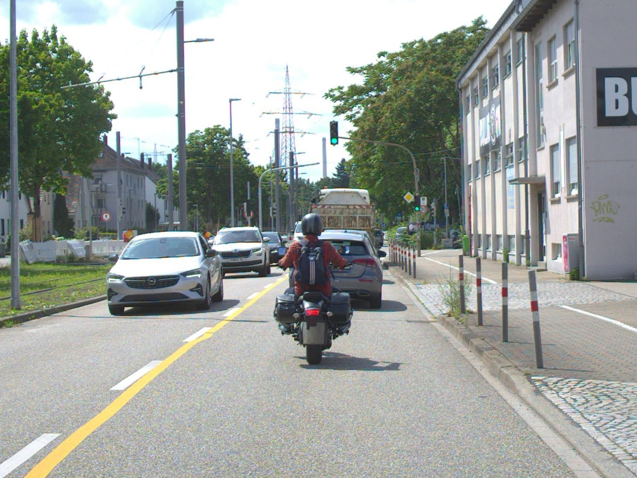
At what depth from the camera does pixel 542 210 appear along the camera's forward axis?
1859 inches

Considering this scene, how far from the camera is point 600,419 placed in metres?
11.5

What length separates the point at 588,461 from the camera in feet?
32.0

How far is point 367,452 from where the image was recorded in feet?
33.3

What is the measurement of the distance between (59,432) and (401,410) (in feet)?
9.65

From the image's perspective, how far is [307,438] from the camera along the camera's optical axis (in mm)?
10653

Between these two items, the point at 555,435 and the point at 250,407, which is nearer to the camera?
the point at 555,435

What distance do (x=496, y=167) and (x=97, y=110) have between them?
2273 centimetres

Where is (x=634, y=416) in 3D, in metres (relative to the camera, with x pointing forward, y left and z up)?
(11.74, -2.42, -1.35)

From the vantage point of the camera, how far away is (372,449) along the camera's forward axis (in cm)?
1021

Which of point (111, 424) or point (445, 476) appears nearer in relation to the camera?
point (445, 476)

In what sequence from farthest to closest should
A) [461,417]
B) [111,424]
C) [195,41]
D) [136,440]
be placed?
[195,41]
[461,417]
[111,424]
[136,440]

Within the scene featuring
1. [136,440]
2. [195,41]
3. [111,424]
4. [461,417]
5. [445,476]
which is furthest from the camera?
[195,41]

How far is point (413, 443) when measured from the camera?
10.5m

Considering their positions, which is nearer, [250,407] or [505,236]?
[250,407]

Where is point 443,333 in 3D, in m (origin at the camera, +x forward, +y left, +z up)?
(21.82, -1.77, -1.34)

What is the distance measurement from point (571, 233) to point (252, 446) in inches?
1290

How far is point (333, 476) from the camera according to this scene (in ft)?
29.8

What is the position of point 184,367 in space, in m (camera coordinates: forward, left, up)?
(15.72, 1.36, -1.31)

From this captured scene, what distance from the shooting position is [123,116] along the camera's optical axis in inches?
3073

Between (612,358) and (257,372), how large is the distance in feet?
12.0

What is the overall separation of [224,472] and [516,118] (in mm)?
47396

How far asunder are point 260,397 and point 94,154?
67.3m
